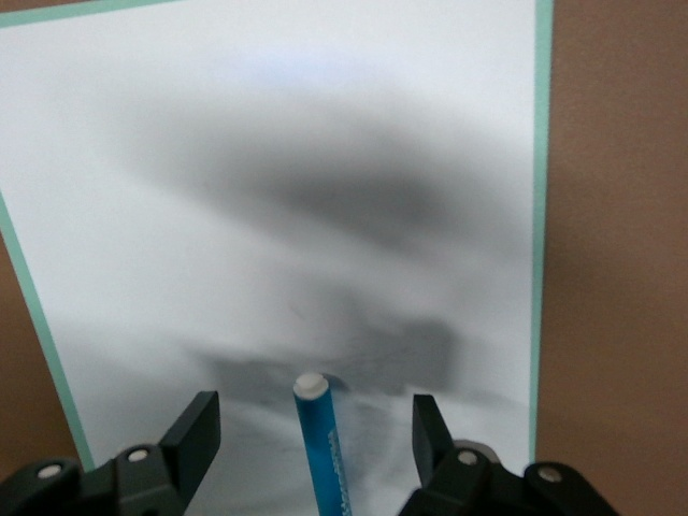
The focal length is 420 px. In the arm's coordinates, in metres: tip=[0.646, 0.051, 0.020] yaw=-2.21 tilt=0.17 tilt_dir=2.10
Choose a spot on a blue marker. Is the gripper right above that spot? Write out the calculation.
Blue marker: at (320, 447)
Spot straight below the gripper: (322, 396)
Offset right in the image ≈ -0.001 m
Offset up in the image ≈ -0.023 m
Image right, in the arm's axes = (cos(yaw), sin(yaw)) = (cos(-2.21), sin(-2.21)) = (-0.597, -0.803)
Image up, in the arm's axes = (-sin(yaw), cos(yaw)) = (0.803, -0.597)
Move = offset right × image right + offset up × image up = -0.001 × (-0.597, -0.803) + (-0.023) × (0.803, -0.597) = (-0.018, 0.015) m
New position = tip + move = (0.646, 0.051) + (-0.018, 0.015) = (0.628, 0.066) m
Distance to move = √((-0.018)² + 0.015²) = 0.023 m
Lined up (within 0.02 m)? 0.023 ≥ 0.02, so no
